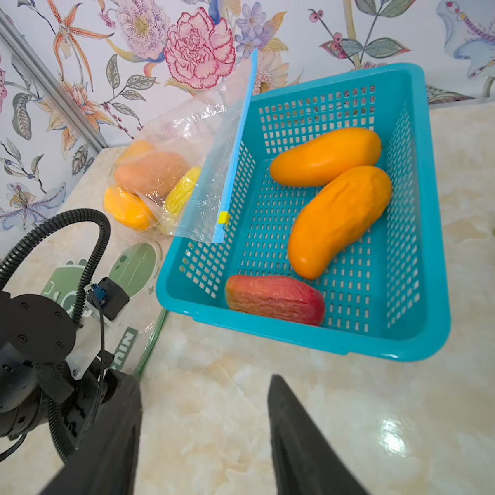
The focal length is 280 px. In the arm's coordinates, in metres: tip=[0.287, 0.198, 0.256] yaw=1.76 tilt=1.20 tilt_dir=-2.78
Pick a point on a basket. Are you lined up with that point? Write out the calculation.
Basket: pixel (383, 287)
Spot straight below the gripper: (311, 457)
Offset right in the image ≈ 0.112 m
Offset up in the image ≈ 0.140 m
Image right, in the arm's axes = (cos(yaw), sin(yaw)) = (cos(1.76), sin(1.76)) = (-0.188, 0.982)
Image up, in the arm's axes = (-sin(yaw), cos(yaw)) = (-0.982, -0.188)
Move = offset right × image right + offset up × image up = 0.112 × (-0.188, 0.982) + 0.140 × (-0.982, -0.188) = (-0.159, 0.084) m
Goal = tip + move = (0.287, 0.198) + (-0.159, 0.084) = (0.128, 0.282) m
Length of the move = √((-0.159)² + 0.084²) = 0.180 m
Lined up (within 0.02 m)? 0.180 ≥ 0.02, so no
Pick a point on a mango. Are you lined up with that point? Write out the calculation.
Mango: pixel (273, 296)
Spot straight below the gripper: (311, 457)
Offset right in the image ≈ -0.004 m
Offset up in the image ≈ 0.133 m
Image right, in the arm's axes = (cos(yaw), sin(yaw)) = (cos(1.76), sin(1.76)) = (-0.188, 0.982)
Image up, in the arm's axes = (-sin(yaw), cos(yaw)) = (-0.982, -0.188)
Move = offset right × image right + offset up × image up = -0.004 × (-0.188, 0.982) + 0.133 × (-0.982, -0.188) = (-0.130, -0.029) m
Goal = tip + move = (0.287, 0.198) + (-0.130, -0.029) = (0.157, 0.169) m
Length of the move = √((-0.130)² + (-0.029)²) = 0.133 m
Lined up (within 0.02 m)? 0.133 ≥ 0.02, so no
